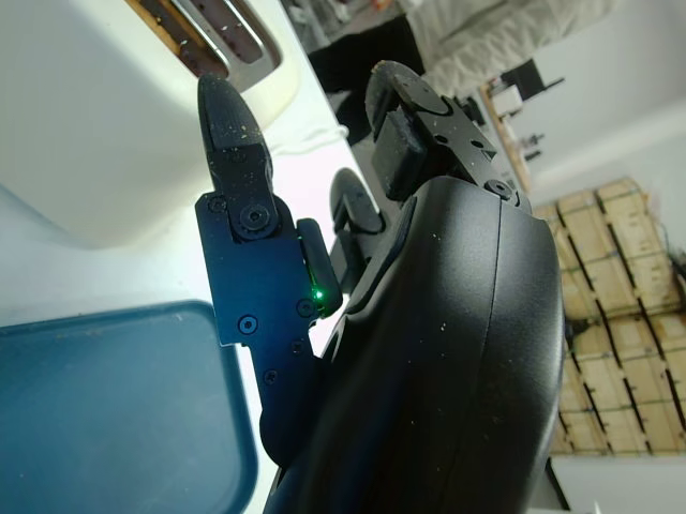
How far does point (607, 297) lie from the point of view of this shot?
~256 cm
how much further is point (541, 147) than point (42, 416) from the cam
~287 cm
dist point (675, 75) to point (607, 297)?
~190 cm
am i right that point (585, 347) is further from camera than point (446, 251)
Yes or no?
Yes
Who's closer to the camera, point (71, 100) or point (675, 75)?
Point (71, 100)
